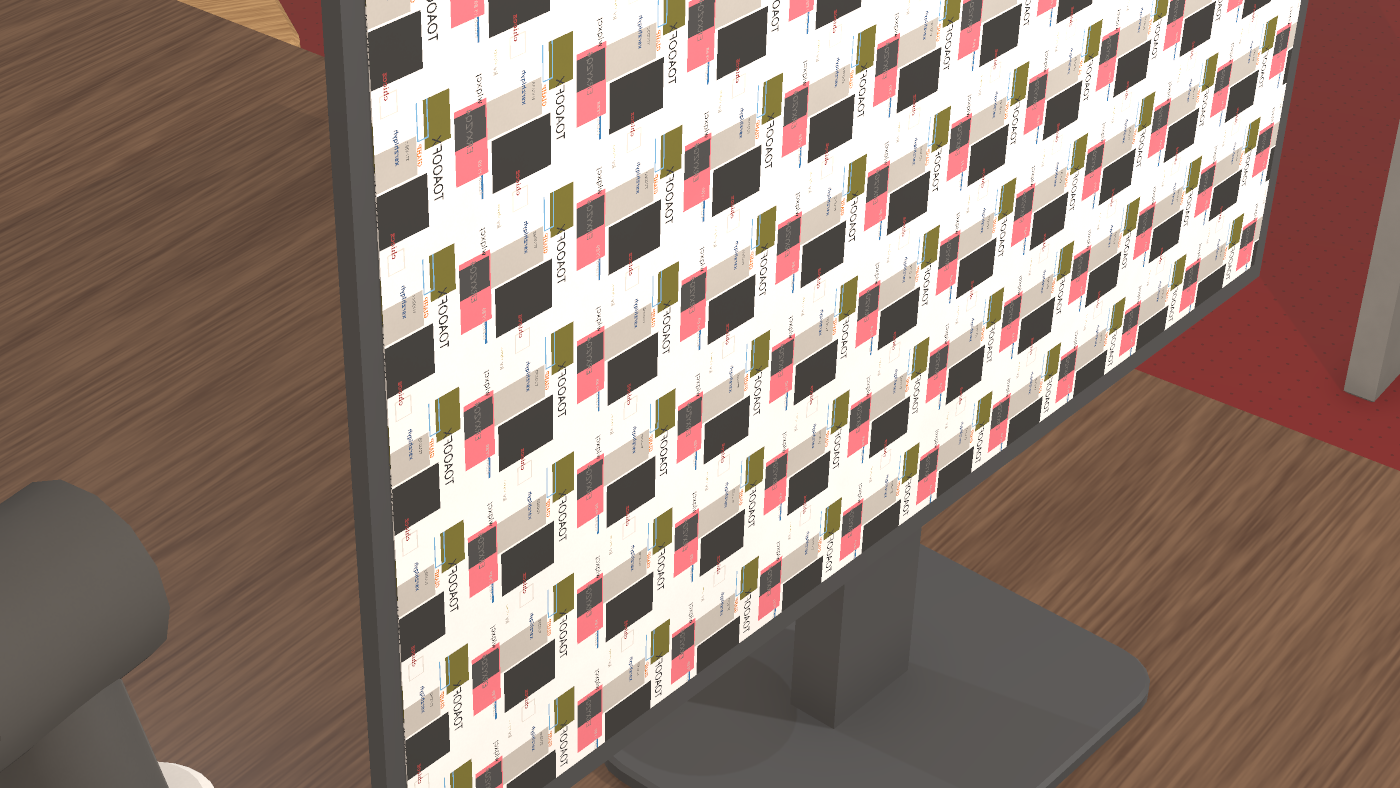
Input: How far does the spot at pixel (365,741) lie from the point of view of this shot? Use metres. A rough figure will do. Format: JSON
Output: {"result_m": 1.1}
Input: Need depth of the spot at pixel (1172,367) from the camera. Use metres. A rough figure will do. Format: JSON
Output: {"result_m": 2.7}
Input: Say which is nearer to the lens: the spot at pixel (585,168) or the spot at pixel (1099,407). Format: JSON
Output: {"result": "spot at pixel (585,168)"}
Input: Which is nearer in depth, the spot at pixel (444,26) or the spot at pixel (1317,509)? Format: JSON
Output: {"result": "spot at pixel (444,26)"}
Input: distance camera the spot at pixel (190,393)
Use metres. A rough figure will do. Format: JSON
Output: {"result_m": 1.3}
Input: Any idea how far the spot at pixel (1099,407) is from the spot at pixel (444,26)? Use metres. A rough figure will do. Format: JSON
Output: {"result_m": 0.7}
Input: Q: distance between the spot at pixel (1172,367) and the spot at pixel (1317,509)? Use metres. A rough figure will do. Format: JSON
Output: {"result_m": 1.5}
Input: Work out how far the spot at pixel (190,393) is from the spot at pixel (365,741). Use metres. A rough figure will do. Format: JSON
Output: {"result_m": 0.3}
